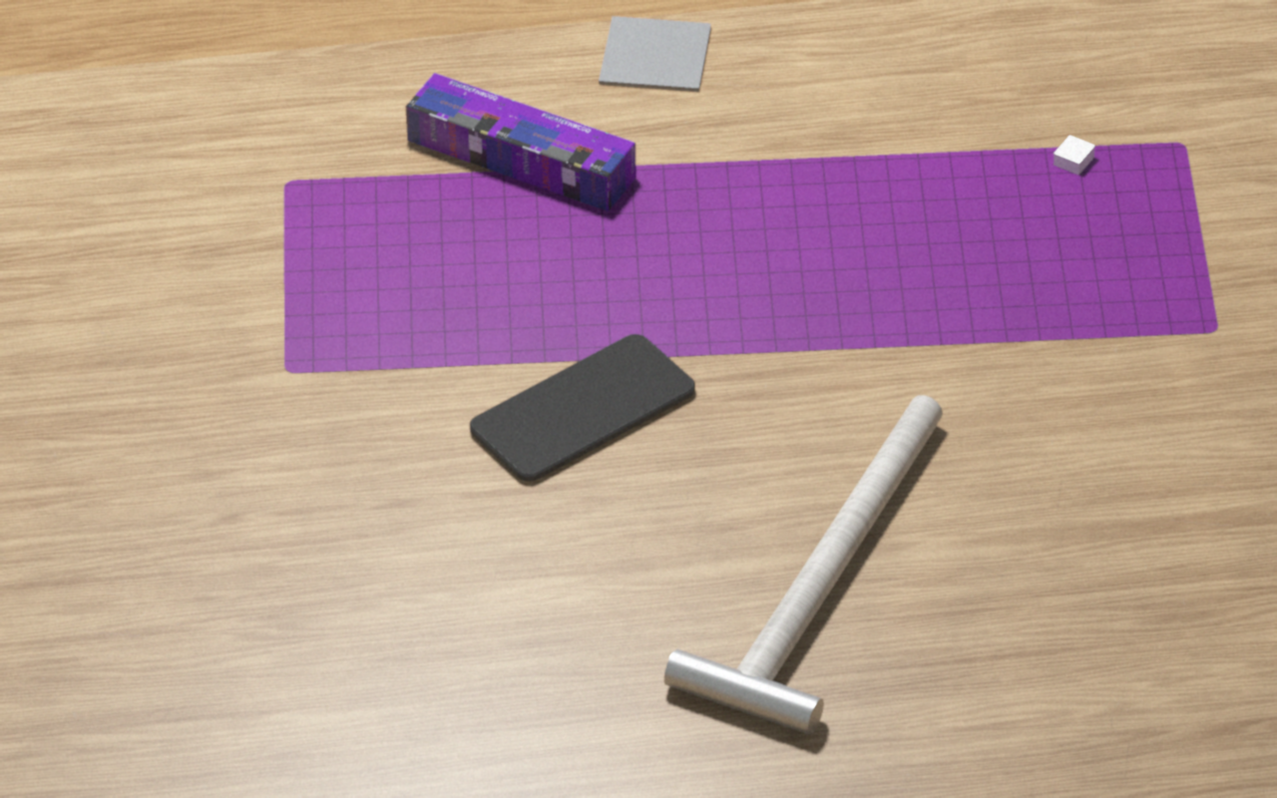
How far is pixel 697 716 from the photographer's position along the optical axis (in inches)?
155.11

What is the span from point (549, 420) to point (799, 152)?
35.6 cm

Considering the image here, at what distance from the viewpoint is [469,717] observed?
12.935 ft

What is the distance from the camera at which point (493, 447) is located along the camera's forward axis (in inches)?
162.36

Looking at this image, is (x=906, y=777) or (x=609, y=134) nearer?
(x=906, y=777)

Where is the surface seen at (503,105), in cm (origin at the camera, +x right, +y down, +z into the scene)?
(-10.3, -22.5, 435.3)

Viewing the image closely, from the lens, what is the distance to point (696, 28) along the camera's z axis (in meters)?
4.47

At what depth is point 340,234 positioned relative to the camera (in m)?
4.30

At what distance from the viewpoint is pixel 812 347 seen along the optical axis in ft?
13.80

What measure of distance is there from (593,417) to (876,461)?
21.5cm

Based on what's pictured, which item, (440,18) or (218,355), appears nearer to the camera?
(218,355)

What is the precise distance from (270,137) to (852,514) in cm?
62.3

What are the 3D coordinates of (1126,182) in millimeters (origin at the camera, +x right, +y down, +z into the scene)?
(372, -165, 4333)

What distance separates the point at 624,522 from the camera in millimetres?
4078

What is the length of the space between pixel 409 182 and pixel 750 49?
0.996 feet

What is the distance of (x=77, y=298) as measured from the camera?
167.63 inches
